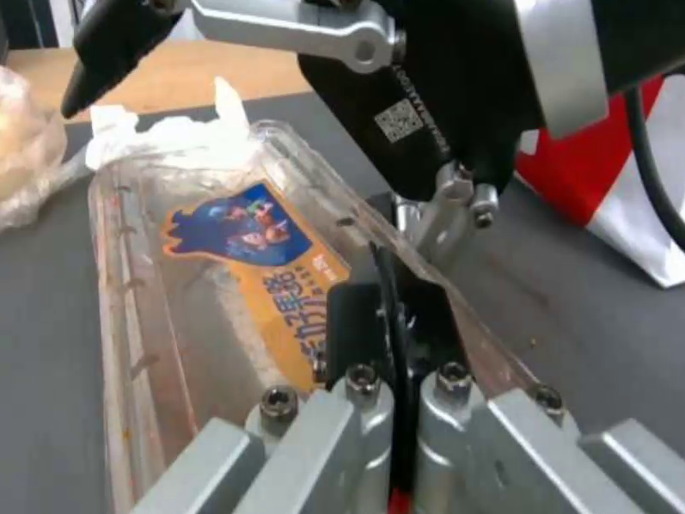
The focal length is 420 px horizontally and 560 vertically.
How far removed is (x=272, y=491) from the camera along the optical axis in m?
0.07

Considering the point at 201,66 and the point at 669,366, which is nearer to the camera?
the point at 669,366

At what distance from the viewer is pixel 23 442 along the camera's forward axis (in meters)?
0.14

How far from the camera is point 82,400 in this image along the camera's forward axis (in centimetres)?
15.0

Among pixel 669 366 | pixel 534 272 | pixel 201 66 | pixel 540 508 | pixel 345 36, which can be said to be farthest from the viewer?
pixel 201 66

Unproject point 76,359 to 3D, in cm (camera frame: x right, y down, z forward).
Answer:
(-10.6, 3.1, 16.3)

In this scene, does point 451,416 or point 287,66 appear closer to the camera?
point 451,416

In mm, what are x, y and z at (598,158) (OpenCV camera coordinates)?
(139, -40, 227)

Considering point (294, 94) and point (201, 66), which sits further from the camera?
point (201, 66)

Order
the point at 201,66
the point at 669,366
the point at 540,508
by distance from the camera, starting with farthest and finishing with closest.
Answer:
1. the point at 201,66
2. the point at 669,366
3. the point at 540,508

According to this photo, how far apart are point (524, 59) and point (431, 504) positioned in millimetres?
81

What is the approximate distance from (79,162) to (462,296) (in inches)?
9.08

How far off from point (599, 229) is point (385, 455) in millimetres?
206

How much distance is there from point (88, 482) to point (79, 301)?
0.08 m

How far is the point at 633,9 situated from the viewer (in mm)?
84

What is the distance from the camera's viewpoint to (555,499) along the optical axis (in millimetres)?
68

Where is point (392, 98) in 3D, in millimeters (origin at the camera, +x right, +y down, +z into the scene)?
(14, -33, 117)

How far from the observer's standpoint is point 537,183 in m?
0.27

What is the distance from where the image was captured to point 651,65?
9.1 centimetres

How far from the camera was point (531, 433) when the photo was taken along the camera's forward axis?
7.6 centimetres

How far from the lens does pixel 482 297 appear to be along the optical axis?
208 millimetres

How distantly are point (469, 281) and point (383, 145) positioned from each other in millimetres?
110

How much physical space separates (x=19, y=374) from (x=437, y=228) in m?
0.16
